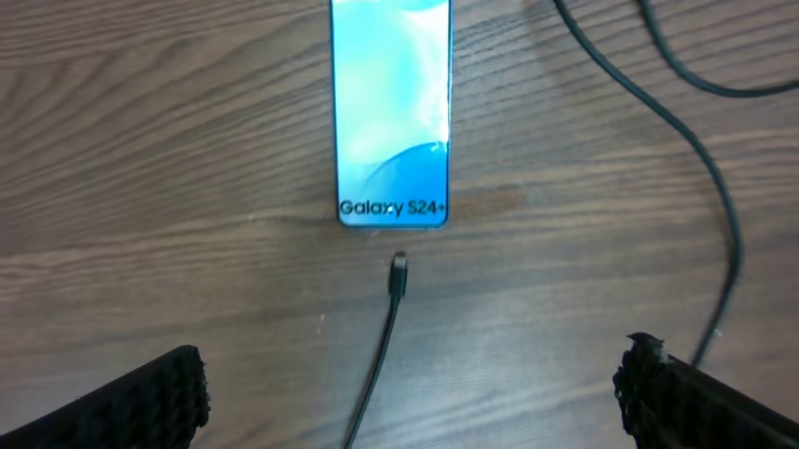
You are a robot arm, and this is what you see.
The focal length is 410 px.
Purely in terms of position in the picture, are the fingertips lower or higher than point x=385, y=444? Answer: In the picture, the fingertips appear higher than point x=385, y=444.
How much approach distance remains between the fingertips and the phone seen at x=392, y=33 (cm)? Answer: Something like 20.6 centimeters.
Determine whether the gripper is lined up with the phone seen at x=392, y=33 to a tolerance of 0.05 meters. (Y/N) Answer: N
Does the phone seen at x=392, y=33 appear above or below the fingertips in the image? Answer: In the image, the phone seen at x=392, y=33 is above the fingertips.
